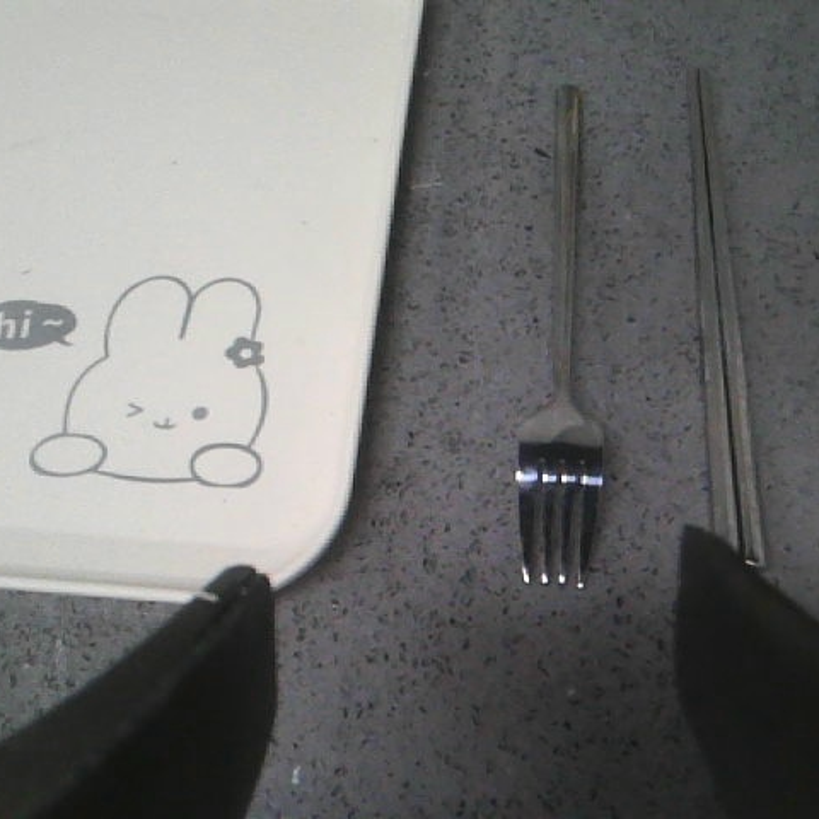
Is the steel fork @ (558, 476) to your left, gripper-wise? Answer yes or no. No.
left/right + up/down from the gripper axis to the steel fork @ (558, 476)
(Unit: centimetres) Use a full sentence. The alignment correction needed for the steel fork @ (558, 476) in the gripper frame is 2.3 centimetres to the right and 3.6 centimetres down.
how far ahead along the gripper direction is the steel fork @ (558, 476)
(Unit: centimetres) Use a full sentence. The steel fork @ (558, 476) lies ahead of the gripper tips, along the gripper axis, by 11.7 centimetres.
